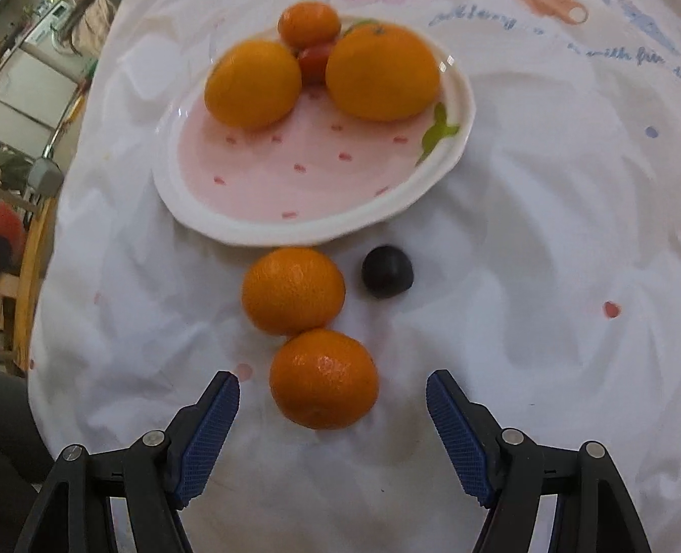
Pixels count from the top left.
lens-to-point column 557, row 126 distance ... 130 mm
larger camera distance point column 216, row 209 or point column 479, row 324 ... point column 216, row 209
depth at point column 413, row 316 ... 135 mm
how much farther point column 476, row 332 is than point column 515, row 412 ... 22 mm
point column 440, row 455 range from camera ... 108 mm
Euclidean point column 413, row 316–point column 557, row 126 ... 140 mm
